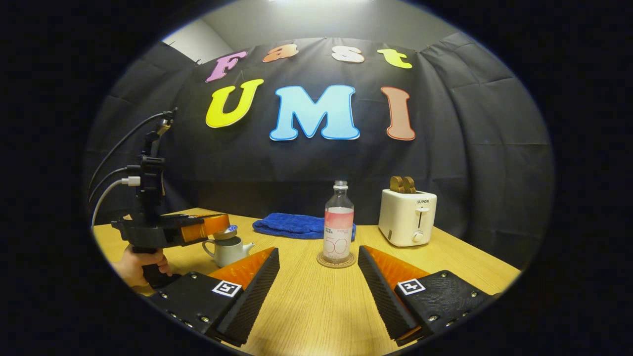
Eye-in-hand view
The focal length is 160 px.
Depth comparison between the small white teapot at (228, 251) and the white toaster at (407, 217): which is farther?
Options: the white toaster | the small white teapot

the white toaster

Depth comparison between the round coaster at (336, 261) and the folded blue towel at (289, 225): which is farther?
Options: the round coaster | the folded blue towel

the folded blue towel

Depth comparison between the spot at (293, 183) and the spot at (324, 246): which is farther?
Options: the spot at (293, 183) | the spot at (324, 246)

the spot at (293, 183)

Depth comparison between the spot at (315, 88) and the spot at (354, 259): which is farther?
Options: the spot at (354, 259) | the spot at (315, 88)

the spot at (315, 88)

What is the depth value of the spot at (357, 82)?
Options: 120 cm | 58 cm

58 cm

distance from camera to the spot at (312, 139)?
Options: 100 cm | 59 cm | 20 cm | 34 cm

59 cm

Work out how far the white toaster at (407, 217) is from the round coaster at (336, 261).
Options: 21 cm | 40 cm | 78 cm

21 cm

